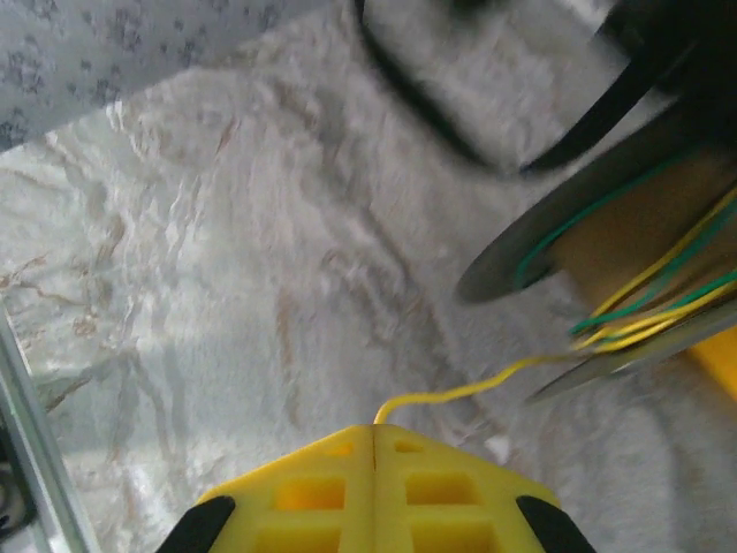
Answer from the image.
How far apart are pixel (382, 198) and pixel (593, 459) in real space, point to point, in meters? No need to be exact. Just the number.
0.30
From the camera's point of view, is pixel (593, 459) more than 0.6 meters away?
nope
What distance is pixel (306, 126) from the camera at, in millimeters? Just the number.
491
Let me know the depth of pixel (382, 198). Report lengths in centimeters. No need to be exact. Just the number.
45
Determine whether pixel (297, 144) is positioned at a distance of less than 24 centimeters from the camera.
nope
